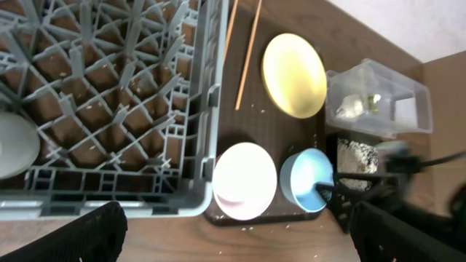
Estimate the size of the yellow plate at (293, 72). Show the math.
Real size: about 18.5 cm
Opposite edges: (280, 34), (307, 117)
Apparent size = sqrt((307 - 280)^2 + (117 - 34)^2) = 87 px
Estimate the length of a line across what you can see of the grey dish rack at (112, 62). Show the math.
Real size: about 24.1 cm
Opposite edges: (6, 109), (218, 109)
Apparent size = 218 - 6 = 212 px
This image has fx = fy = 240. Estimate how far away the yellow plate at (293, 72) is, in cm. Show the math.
Distance from the camera = focal length * real size / apparent size = 240 * 18.5 / 87 = 51.0 cm
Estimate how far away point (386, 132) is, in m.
0.68
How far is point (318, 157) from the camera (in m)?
0.48
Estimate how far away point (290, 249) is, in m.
0.46
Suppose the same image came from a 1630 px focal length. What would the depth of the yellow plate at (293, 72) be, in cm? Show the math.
Distance from the camera = focal length * real size / apparent size = 1630 * 18.5 / 87 = 346.6 cm
